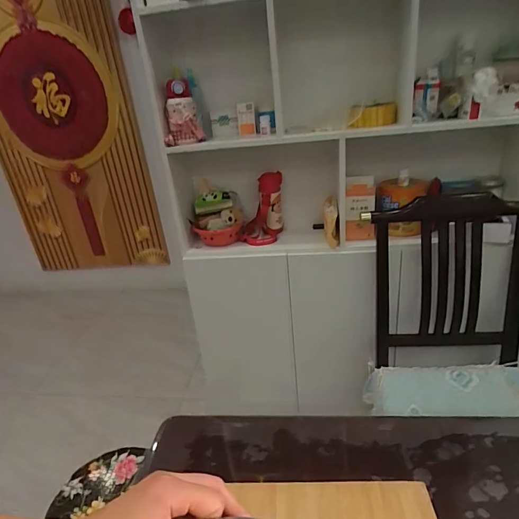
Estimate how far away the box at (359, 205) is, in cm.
126.9
